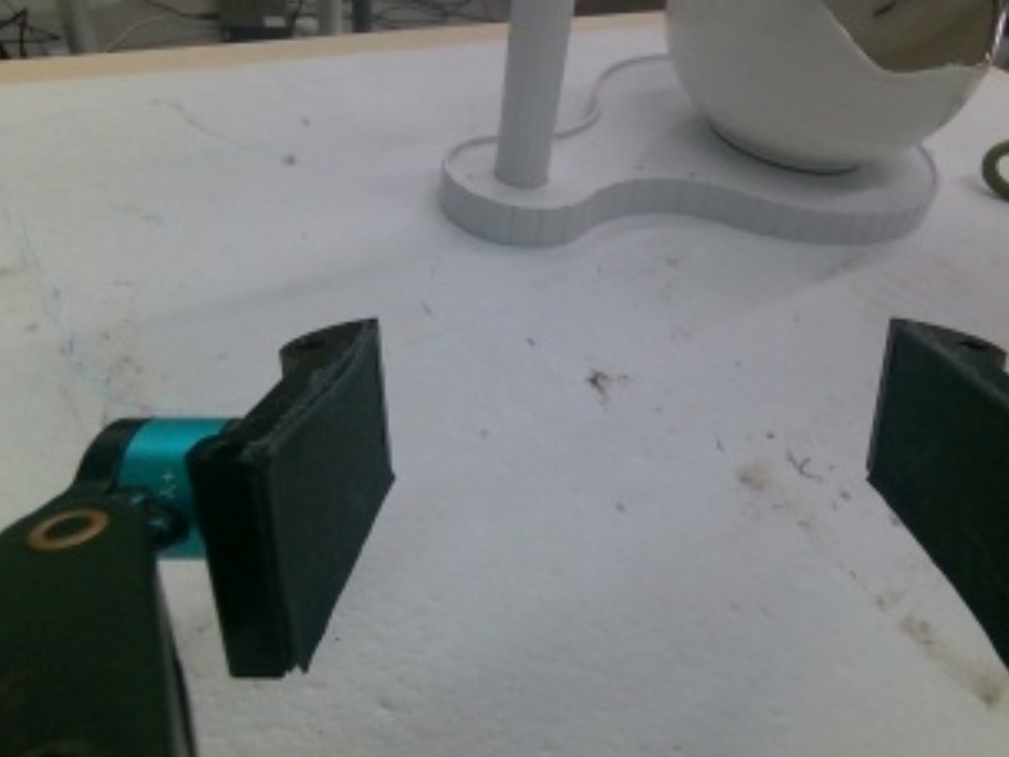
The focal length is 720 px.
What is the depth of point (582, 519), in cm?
17.4
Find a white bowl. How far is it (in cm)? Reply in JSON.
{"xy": [828, 51], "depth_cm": 25.8}
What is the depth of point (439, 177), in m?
0.287
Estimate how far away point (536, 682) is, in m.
0.142
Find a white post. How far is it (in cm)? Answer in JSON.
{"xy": [539, 44], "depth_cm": 23.5}
